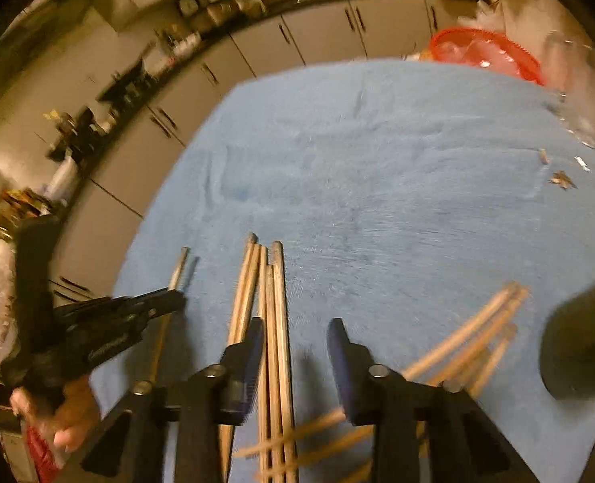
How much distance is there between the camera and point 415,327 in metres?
0.153

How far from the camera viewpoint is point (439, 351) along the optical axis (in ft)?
0.451

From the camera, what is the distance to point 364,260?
0.622 ft

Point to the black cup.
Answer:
(574, 338)

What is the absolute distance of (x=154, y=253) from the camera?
289 millimetres

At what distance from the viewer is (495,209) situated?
16.5 cm

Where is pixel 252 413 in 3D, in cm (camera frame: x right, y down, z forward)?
(-3.6, 13.6, 16.0)

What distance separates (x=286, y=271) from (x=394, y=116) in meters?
0.222

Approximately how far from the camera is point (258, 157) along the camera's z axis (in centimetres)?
29.7

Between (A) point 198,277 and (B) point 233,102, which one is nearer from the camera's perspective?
(A) point 198,277

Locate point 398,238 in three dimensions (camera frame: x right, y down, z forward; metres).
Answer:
(0.081, -0.004, 0.188)

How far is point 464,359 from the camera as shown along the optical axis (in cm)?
12.7

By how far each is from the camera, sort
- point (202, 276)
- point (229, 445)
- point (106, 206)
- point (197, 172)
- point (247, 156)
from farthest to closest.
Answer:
1. point (106, 206)
2. point (197, 172)
3. point (247, 156)
4. point (202, 276)
5. point (229, 445)

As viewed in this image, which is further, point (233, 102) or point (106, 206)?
point (106, 206)

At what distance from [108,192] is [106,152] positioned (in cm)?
15.4

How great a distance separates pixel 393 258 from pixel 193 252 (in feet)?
0.686

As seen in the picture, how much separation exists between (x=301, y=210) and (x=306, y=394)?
162 mm

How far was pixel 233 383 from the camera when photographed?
0.248ft
